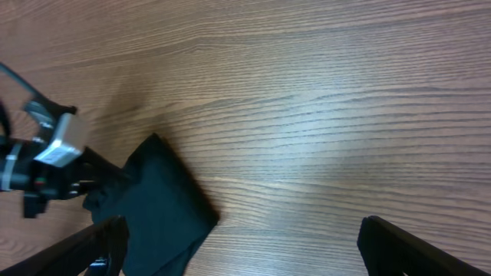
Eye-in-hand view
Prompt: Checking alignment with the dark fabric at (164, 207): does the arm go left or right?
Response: left

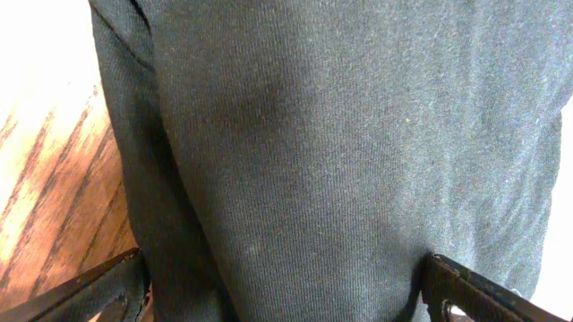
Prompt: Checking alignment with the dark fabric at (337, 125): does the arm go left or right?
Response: right

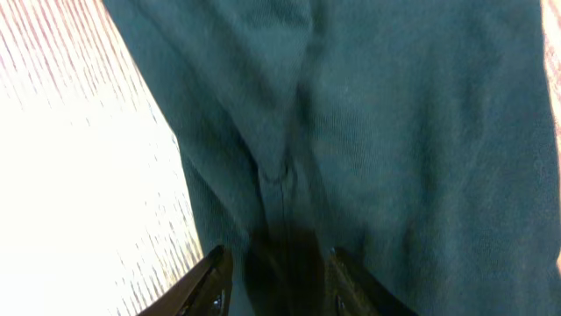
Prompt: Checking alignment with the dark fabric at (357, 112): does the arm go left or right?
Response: right

